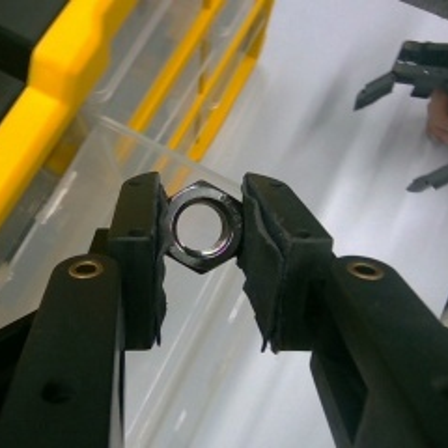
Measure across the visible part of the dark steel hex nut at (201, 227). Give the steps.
True span ≈ 2.2 cm
Edges: (183, 264), (220, 191)
Span in pixels = √((220 − 183)² + (264 − 191)²) = 82 px
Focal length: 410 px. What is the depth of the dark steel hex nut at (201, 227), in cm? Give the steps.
Distance = focal length × true span / span in pixels = 410 × 2.2 / 82 = 11.0 cm
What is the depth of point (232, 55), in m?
0.35
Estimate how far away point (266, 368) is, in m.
0.41
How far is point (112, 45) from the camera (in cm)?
14.7
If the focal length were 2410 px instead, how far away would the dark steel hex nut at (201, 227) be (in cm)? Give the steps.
Distance = focal length × true span / span in pixels = 2410 × 2.2 / 82 = 64.7 cm
